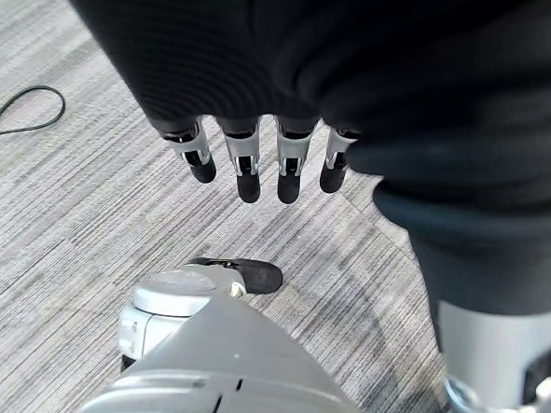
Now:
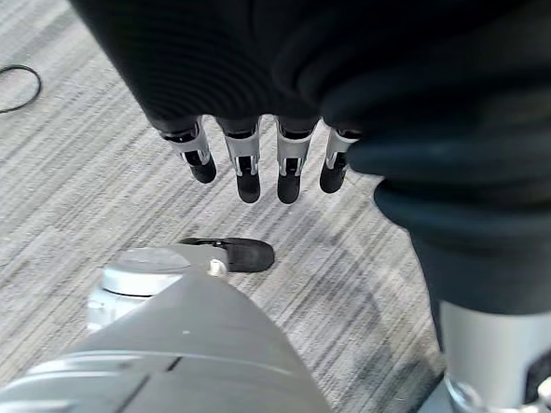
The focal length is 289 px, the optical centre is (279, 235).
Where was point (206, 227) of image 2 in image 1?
[217, 247]
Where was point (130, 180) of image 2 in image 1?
[145, 199]
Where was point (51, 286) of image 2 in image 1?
[63, 300]
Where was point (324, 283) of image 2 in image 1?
[331, 308]
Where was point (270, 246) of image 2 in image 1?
[278, 269]
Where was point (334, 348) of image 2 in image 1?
[339, 374]
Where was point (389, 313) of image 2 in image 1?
[395, 341]
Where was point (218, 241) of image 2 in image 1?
[228, 262]
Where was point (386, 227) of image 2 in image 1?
[392, 254]
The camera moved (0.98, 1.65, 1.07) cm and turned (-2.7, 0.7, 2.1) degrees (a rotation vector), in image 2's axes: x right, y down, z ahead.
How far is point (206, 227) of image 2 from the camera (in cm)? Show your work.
Same point in image 1: (217, 247)
Lens distortion: small
With the camera's turn undone = (217, 247) rotated by (2.7, -0.7, -2.1) degrees = (214, 236)
Shift in y = 236 - 227 = 9 px, too small to triangulate
Depth by eye ≈ 52.2 cm
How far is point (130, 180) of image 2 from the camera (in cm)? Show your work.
Same point in image 1: (145, 199)
Lens distortion: small
With the camera's turn undone = (145, 199) rotated by (2.7, -0.7, -2.1) degrees = (138, 190)
Shift in y = 190 - 180 = 10 px
Pixels from centre = 190 - 235 = -45 px
Depth = (focal length * move down - pixels from centre * move ahead) / shift = (289 * 1.65 - (-45) * 1.07) / 10 = (476.85 - (-48.15)) / 10 = 525 / 10 = 52.5 cm
